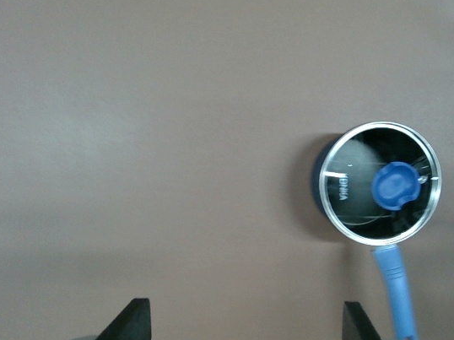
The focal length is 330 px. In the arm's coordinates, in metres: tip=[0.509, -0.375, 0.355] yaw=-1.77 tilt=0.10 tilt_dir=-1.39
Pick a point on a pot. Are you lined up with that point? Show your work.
Pot: at (379, 185)
Going straight down, the gripper lands at: (239, 224)
Offset right in the picture ~ 0.170 m
Offset up in the picture ~ 0.061 m
Picture right, in the arm's axes = (cos(yaw), sin(yaw)) = (cos(-1.77), sin(-1.77)) = (-0.198, -0.980)
Picture up, in the arm's axes = (-sin(yaw), cos(yaw)) = (0.980, -0.198)
Move = offset right * picture right + offset up * picture up = 0.170 * (-0.198, -0.980) + 0.061 * (0.980, -0.198) = (0.026, -0.179) m
New position = tip + move = (0.509, -0.375) + (0.026, -0.179) = (0.535, -0.554) m
Distance to move = sqrt(0.026**2 + (-0.179)**2) = 0.181 m
Lined up (within 0.02 m)? 0.181 >= 0.02, so no
